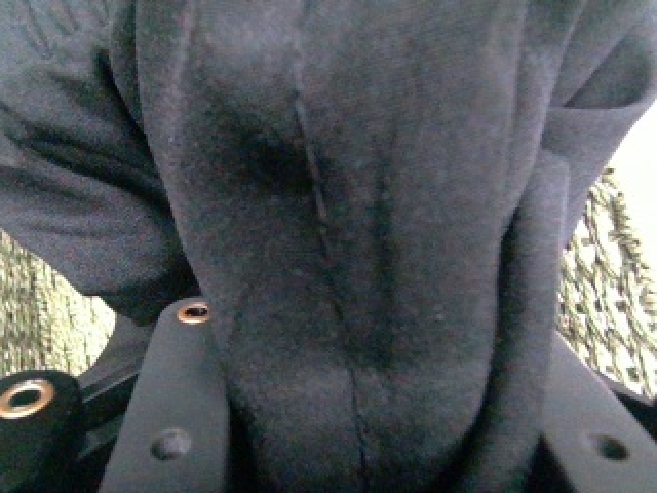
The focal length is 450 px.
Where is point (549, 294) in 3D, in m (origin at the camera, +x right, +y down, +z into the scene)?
(0.030, 0.007, 0.062)

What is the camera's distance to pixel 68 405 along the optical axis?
61 millimetres

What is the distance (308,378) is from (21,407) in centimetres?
4.1

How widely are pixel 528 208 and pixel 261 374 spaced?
0.043 meters

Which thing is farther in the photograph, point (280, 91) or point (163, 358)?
point (163, 358)

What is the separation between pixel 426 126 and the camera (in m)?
0.052

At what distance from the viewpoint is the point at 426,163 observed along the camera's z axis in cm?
5.3

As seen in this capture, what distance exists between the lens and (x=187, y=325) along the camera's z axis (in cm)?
8.1

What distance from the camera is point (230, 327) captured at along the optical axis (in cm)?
6.2

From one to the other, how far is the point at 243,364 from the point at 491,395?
0.034m

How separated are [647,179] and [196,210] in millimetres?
316

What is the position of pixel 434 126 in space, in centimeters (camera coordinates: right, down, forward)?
(1.2, -1.4, 5.2)

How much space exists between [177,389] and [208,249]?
0.022 metres

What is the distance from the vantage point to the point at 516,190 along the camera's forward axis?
0.197 ft

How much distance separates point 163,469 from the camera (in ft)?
0.169

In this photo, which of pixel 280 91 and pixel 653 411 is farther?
pixel 653 411

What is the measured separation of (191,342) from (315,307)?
3.0cm

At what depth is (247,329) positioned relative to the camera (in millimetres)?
61

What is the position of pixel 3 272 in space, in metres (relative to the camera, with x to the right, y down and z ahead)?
(-0.156, 0.012, 0.201)

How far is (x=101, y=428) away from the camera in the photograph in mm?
68
